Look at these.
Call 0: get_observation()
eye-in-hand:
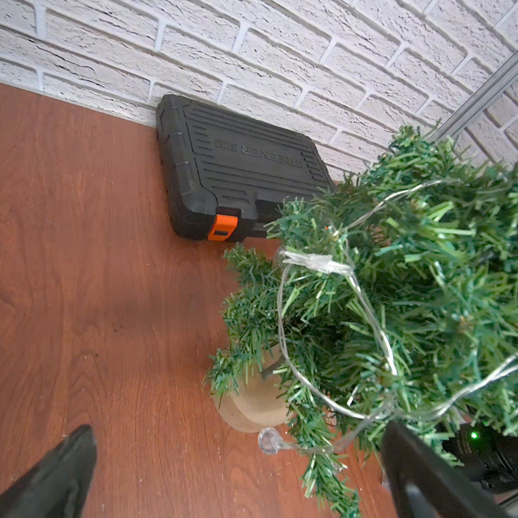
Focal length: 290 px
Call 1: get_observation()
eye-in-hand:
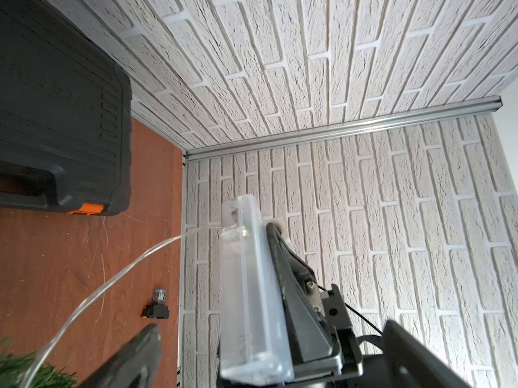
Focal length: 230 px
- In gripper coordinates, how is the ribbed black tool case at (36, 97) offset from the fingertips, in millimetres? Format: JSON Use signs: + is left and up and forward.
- {"left_mm": 318, "up_mm": 67, "forward_mm": 268}
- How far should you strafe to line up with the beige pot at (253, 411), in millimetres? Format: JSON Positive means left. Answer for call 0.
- {"left_mm": -14}
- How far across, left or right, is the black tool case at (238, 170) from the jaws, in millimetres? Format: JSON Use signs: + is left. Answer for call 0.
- {"left_mm": 6}
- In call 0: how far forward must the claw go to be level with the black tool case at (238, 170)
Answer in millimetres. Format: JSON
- {"answer_mm": 449}
